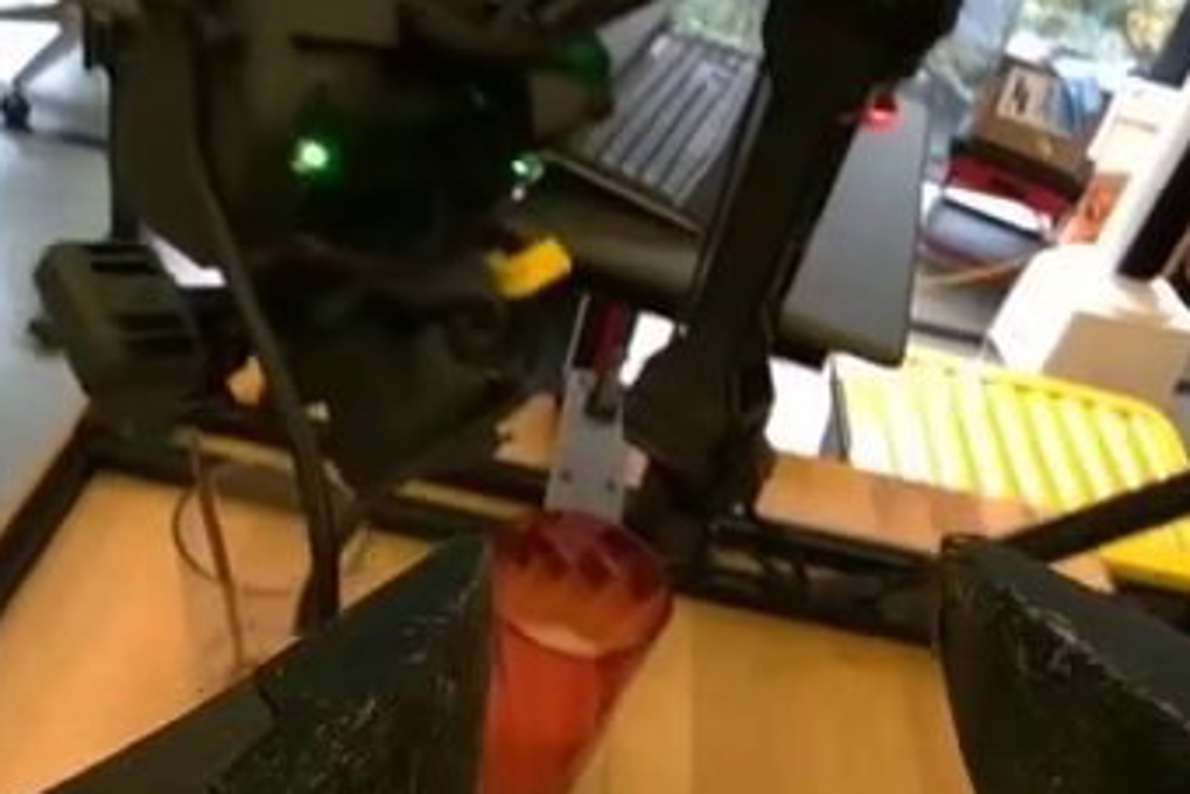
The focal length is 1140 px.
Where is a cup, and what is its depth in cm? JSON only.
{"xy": [575, 575], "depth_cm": 51.8}
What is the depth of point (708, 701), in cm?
67.1
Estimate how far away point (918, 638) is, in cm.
75.0
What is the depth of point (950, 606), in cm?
10.3
